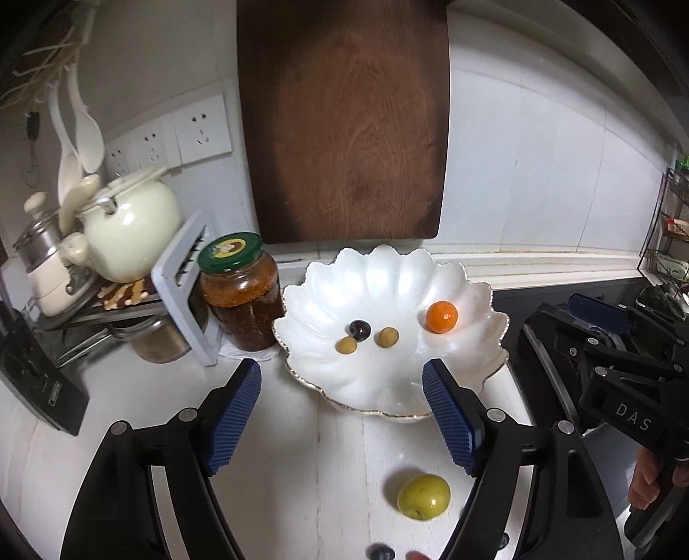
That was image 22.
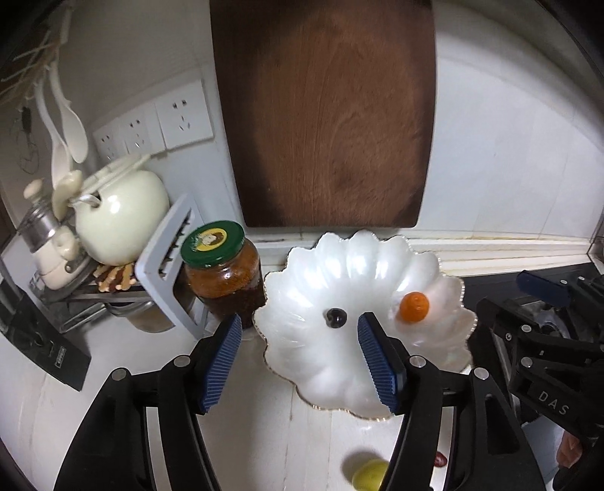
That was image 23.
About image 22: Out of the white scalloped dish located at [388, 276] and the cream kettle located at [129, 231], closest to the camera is the cream kettle.
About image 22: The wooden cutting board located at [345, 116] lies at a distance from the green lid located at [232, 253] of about 214mm.
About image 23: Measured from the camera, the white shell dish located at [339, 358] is 279mm away.
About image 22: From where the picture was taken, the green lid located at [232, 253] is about 279mm away.
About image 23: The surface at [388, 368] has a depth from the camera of 71mm.
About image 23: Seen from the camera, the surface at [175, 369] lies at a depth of 69mm.
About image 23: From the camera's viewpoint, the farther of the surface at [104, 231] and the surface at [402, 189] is the surface at [402, 189].
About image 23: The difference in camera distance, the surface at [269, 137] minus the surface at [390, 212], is -54mm.
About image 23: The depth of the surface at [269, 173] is 295mm.
